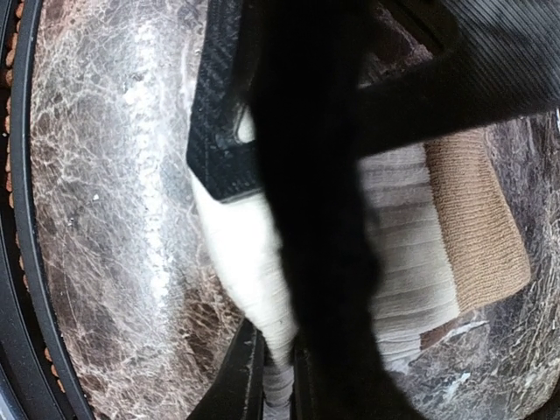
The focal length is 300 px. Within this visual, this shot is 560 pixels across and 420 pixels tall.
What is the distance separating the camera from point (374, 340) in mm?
98

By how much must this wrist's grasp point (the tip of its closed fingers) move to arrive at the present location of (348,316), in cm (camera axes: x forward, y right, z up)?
(1.5, 2.5, -0.6)

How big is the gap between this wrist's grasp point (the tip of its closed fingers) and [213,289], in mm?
24

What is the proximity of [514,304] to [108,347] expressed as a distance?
0.592 feet

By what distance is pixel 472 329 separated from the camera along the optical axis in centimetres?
10.7

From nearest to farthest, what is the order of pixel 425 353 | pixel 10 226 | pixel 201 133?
pixel 201 133 < pixel 10 226 < pixel 425 353

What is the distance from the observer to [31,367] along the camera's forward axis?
0.090 metres

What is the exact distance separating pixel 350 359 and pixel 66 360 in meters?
0.113

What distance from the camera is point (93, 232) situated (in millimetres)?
87

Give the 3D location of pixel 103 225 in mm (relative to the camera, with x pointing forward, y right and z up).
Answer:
(87, -55, -5)

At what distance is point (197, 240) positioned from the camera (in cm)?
9.1

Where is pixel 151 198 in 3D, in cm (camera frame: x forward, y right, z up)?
(8.8, -3.7, 0.4)

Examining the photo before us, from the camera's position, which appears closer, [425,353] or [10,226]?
[10,226]

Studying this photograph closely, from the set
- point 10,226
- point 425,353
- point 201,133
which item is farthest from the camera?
point 425,353

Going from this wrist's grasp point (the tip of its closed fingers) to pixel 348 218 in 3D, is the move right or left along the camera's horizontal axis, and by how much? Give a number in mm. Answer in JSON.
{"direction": "right", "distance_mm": 22}

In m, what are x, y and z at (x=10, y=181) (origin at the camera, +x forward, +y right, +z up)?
(0.082, -0.096, 0.011)

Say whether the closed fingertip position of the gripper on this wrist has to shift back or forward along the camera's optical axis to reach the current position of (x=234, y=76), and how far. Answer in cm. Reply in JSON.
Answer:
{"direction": "back", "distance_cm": 2.8}

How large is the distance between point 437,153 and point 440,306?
55mm

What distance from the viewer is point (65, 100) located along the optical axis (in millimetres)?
81

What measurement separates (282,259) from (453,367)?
0.108 meters

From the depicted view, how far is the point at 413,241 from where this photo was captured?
0.304 feet

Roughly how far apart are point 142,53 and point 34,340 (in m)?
0.120

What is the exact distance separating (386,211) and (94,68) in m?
0.107

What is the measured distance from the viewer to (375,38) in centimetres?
8.8

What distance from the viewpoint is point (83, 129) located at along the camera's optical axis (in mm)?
83

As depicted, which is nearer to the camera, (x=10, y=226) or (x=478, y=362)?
(x=10, y=226)
